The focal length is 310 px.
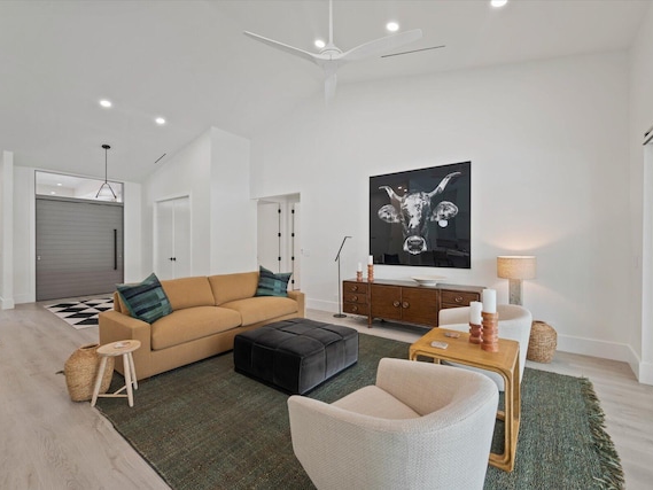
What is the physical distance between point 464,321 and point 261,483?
2131mm

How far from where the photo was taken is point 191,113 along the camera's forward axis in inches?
213

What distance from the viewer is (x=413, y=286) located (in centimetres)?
417

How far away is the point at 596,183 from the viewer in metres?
3.40

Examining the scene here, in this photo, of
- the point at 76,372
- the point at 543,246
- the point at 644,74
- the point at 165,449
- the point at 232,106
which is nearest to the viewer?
the point at 165,449

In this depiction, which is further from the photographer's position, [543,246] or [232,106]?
[232,106]

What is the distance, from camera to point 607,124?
3.35 meters

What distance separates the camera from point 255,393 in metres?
2.53

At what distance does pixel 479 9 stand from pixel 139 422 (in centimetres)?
446

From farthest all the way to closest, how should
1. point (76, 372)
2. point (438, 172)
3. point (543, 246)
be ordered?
point (438, 172) → point (543, 246) → point (76, 372)

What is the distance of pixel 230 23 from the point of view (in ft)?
12.3

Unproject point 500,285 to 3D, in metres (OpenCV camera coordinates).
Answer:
(2.18, 0.50, 3.96)

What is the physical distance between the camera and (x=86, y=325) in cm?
458

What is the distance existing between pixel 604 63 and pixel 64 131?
25.5 ft

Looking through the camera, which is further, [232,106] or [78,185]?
[78,185]

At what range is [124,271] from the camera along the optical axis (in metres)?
7.84

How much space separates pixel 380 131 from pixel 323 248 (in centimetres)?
215

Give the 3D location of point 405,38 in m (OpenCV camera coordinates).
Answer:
(0.60, -1.57, 2.38)

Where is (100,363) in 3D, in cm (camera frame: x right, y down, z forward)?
(-176, 92, 238)

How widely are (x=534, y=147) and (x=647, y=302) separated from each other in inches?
75.6

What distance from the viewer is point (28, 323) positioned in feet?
15.6

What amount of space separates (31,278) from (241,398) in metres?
6.91

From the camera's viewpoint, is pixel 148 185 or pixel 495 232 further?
pixel 148 185
